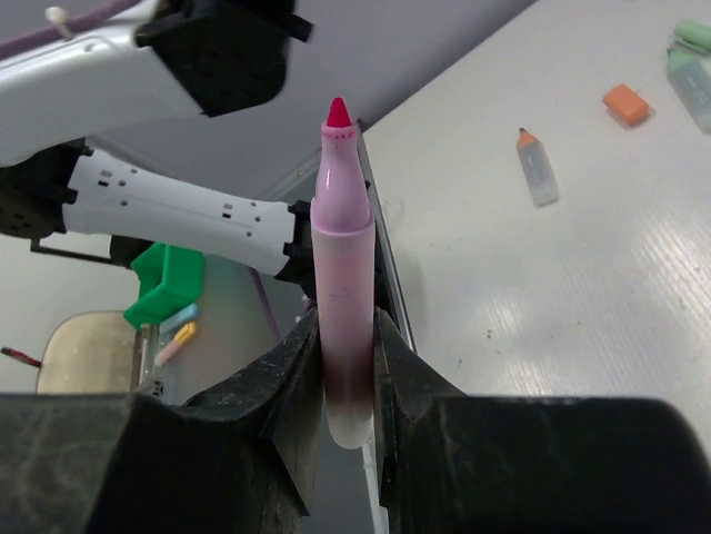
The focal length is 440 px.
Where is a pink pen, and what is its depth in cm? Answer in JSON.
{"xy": [341, 217], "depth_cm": 9.3}
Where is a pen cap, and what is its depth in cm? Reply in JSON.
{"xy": [692, 33], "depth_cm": 40.1}
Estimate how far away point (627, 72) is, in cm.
44.6
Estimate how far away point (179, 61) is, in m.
0.230
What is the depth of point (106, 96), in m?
0.257
